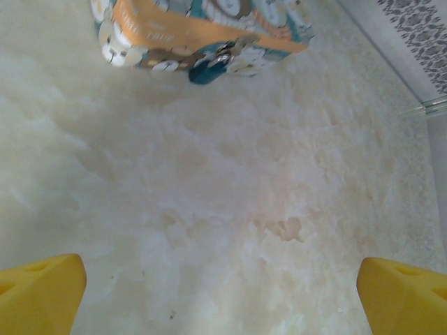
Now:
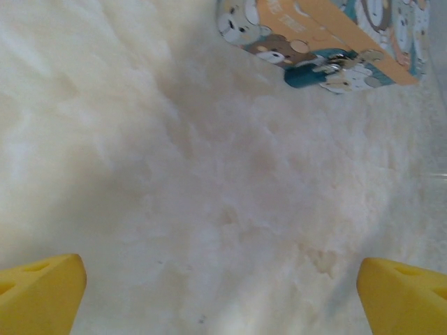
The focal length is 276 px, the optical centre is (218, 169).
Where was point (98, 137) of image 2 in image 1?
[14, 188]
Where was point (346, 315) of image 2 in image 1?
[328, 270]
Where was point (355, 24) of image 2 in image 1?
[209, 21]
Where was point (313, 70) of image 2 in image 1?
[207, 66]
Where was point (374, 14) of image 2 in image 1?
[229, 5]
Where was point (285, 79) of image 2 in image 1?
[191, 80]
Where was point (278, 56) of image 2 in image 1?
[171, 64]
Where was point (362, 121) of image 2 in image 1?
[289, 92]
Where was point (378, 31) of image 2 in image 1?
[240, 19]
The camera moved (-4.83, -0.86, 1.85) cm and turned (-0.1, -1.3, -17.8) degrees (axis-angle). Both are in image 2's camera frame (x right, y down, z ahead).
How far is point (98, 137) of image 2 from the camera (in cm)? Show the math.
In image 1: (14, 188)
Lens distortion: small
Without the rotation = (14, 188) rotated by (0.1, 1.3, 17.8) degrees = (27, 126)
Shift in x = 27 - 98 = -71 px
Pixels from centre = 27 - 218 = -191 px
Depth = (focal length * move right - pixels from centre * move ahead) / shift = (276 * (-4.83) - (-191) * 1.85) / (-71) = (-1333.08 - (-353.35)) / (-71) = -979.73 / (-71) = 13.8 cm
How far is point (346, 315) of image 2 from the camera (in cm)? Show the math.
In image 1: (328, 270)
Lens distortion: small
Without the rotation = (328, 270) rotated by (0.1, 1.3, 17.8) degrees = (299, 300)
Shift in x = 299 - 346 = -47 px
Pixels from centre = 299 - 218 = 81 px
Depth = (focal length * move right - pixels from centre * move ahead) / shift = (276 * (-4.83) - 81 * 1.85) / (-47) = (-1333.08 - 149.85) / (-47) = -1482.93 / (-47) = 31.6 cm
